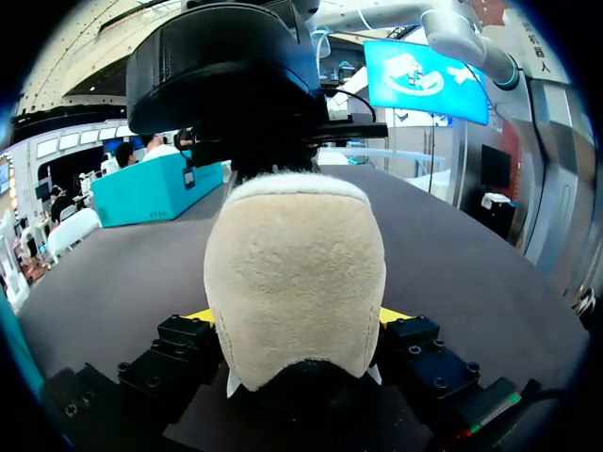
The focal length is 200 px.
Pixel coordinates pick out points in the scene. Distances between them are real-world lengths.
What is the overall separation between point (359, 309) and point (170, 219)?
432mm

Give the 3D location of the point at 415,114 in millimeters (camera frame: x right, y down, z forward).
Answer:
(2296, -2295, 2942)

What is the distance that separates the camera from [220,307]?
0.207ft

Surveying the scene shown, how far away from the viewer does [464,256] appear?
20.1 centimetres

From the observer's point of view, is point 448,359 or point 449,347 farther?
point 449,347

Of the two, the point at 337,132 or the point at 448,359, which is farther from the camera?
the point at 337,132

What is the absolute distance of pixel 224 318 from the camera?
2.44 inches

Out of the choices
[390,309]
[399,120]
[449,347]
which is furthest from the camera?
[399,120]

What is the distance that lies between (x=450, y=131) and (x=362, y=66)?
411.5 cm

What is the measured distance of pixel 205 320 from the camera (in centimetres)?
8.1

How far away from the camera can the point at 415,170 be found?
2.564 meters

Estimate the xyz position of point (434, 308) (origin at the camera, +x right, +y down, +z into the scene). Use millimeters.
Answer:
(122, 70, 139)

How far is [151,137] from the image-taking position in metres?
1.109

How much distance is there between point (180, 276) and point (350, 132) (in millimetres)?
222

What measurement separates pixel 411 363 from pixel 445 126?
3601 mm

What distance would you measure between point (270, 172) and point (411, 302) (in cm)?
15.8

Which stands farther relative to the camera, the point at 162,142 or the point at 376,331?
the point at 162,142

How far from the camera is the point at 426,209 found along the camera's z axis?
0.361m

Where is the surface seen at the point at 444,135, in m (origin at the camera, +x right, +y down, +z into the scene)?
(2.336, -1.544, 2.311)

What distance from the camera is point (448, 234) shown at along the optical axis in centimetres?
26.1

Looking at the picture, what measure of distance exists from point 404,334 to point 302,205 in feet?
0.218

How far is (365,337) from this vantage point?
6.3cm

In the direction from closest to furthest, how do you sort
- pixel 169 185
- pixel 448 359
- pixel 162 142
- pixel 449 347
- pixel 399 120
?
pixel 448 359 → pixel 449 347 → pixel 169 185 → pixel 162 142 → pixel 399 120
